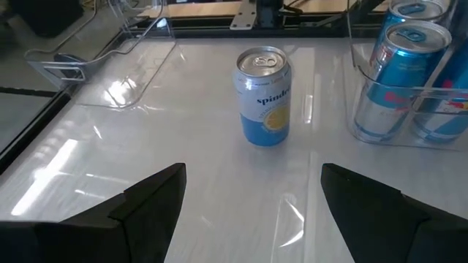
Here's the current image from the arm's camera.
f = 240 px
Imagine wiping the image blank with a sideways stroke beginning at the left border. Does the blue can seen at (418, 39) vanish ahead of the centre point? no
Should a hand pushing the blue-tabbed can seen at (428, 13) toward the gripper rest on its right side, camera's view? yes
To blur out the blue-tabbed can seen at (428, 13) for privacy, which half of the image should I blur, left or right? right
If the arm was aimed at the blue can seen at (418, 39) but stopped at the silver-topped can seen at (262, 71), on which side of its target did it miss, right or left? left
